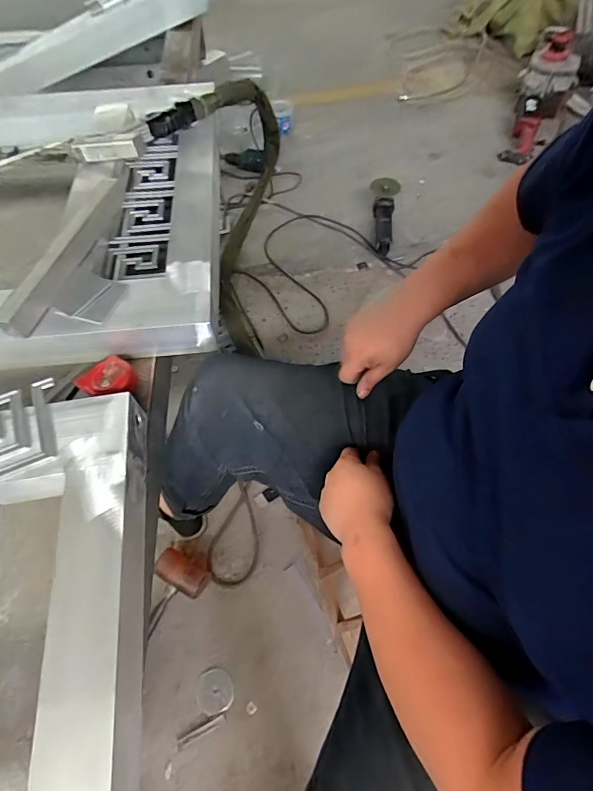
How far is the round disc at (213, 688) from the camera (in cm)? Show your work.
Edges: (214, 666), (214, 716)
Physical size ≈ 9.4 cm
Size in the image = 716 − 666 = 50 px
Focal length ≈ 410 px
Distance = focal length × physical size / size in the image = 410 × 9.4 / 50 = 77.1 cm
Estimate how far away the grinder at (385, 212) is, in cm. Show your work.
Edges: (385, 177), (385, 256)
Physical size ≈ 29.0 cm
Size in the image = 256 − 177 = 79 px
Distance = focal length × physical size / size in the image = 410 × 29.0 / 79 = 150.5 cm
